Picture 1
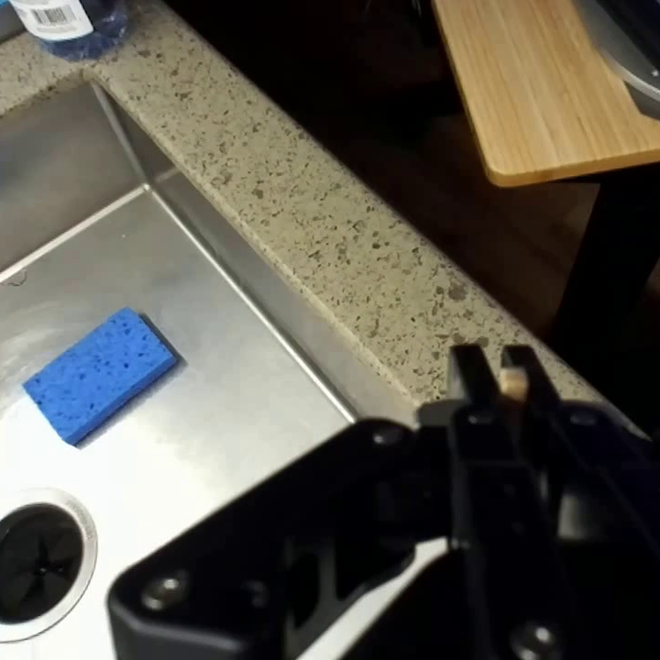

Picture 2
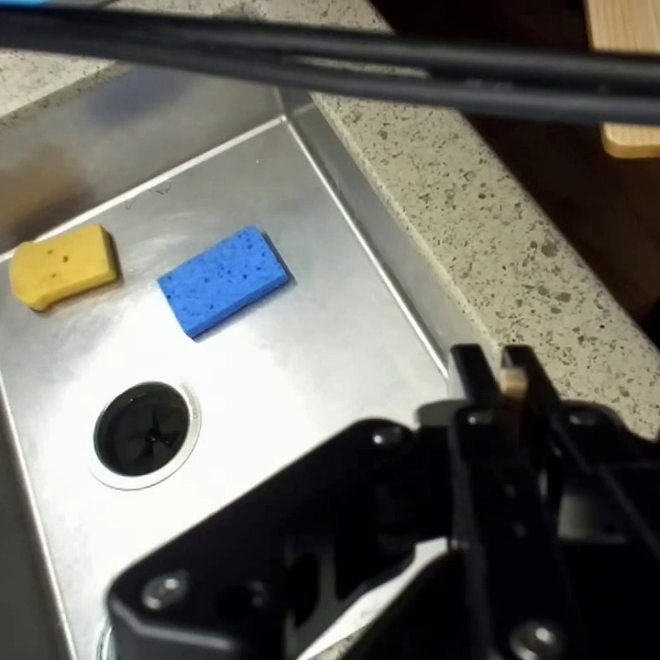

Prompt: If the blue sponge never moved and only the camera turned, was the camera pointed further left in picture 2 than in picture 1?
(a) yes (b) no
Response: (a)

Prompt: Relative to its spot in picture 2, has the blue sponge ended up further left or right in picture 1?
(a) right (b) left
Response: (b)

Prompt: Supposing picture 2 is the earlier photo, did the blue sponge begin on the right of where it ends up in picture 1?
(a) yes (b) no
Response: (a)

